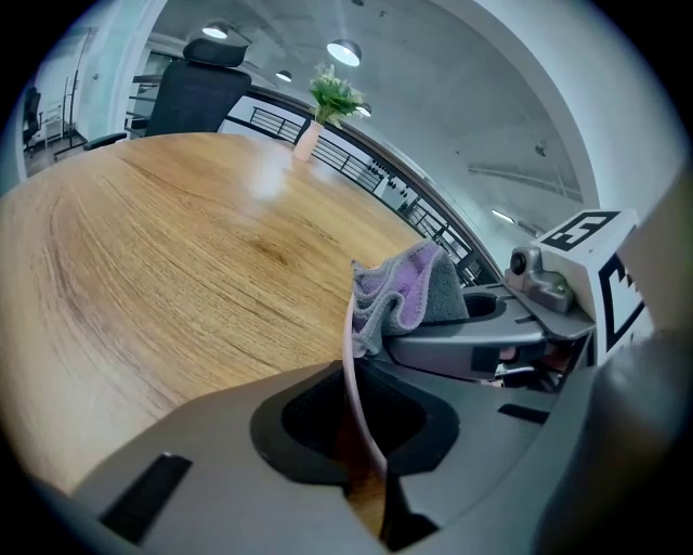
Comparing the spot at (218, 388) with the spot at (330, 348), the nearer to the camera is the spot at (218, 388).
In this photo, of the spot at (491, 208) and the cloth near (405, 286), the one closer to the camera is the cloth near (405, 286).
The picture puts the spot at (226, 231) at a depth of thirteen centimetres.
